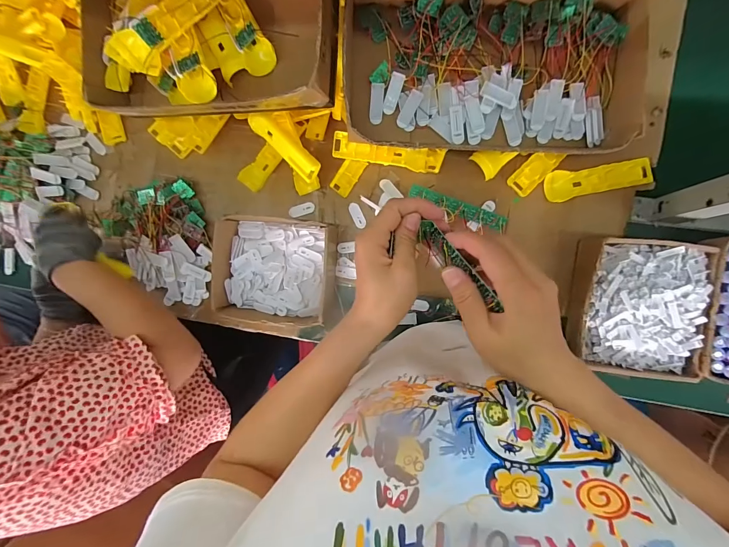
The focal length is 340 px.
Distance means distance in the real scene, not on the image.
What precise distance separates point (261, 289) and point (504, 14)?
593 mm

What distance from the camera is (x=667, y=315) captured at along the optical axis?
0.498m

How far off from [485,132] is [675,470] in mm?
471

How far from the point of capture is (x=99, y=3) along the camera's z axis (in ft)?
1.770

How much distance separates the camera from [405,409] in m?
0.239

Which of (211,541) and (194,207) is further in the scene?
(194,207)

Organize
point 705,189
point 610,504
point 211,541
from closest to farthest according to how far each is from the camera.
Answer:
1. point 610,504
2. point 211,541
3. point 705,189

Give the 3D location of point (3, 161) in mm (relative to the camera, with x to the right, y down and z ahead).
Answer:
(-723, -225, 680)

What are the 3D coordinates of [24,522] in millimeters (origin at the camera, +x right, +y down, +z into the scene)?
(-420, 307, 420)

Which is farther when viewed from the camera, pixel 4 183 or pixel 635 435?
pixel 4 183

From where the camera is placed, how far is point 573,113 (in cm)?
52.4

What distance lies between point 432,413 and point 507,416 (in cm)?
5.0

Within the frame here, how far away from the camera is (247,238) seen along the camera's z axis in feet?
2.136

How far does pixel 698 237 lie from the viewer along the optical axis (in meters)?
0.535

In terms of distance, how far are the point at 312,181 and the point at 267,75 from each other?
17.0cm

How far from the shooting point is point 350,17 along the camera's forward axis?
511 millimetres

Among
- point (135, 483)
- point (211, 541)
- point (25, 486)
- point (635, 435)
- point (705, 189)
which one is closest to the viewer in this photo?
point (211, 541)

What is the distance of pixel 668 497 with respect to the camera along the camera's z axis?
7.34 inches

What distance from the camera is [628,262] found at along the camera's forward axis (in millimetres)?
514

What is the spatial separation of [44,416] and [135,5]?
22.15 inches

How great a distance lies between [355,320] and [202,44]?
1.691ft

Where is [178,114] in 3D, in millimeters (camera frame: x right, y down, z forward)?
(-306, -262, 558)
